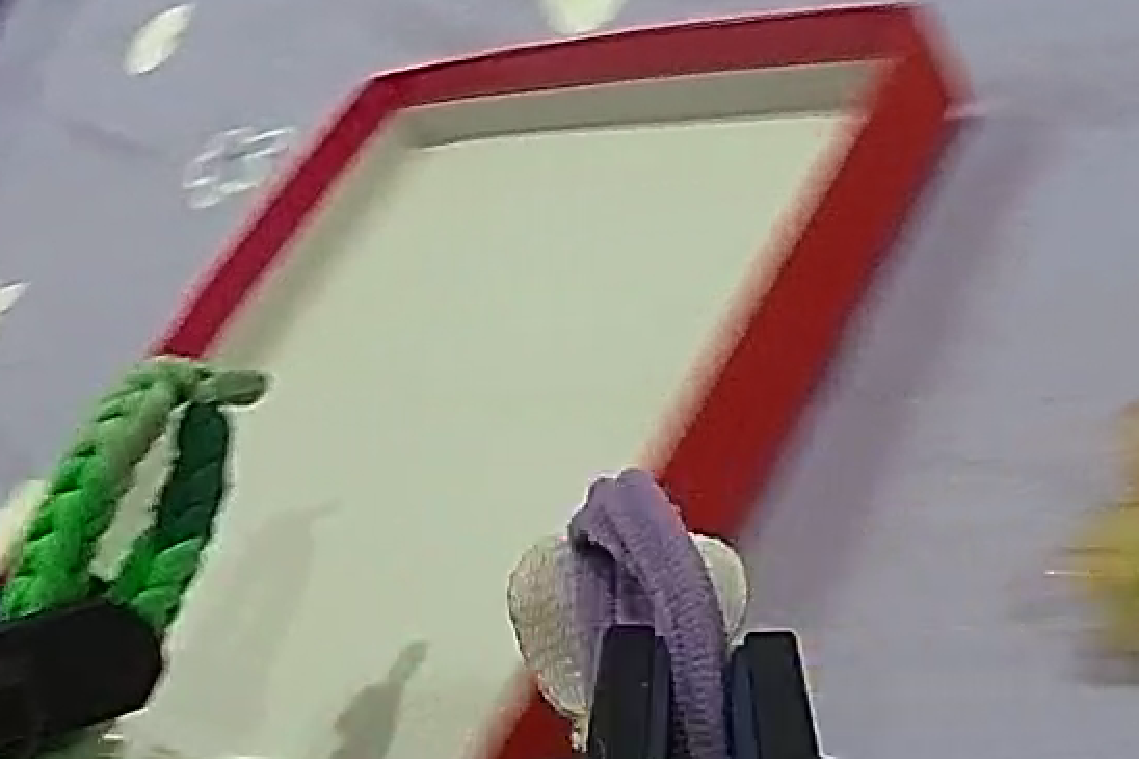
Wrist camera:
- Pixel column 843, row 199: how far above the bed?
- Its height is 1.6 centimeters.
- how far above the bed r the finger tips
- The drop is 8.0 centimeters.
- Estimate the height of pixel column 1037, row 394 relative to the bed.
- It's 0.0 centimeters up.
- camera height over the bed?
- It's 18.9 centimeters up.
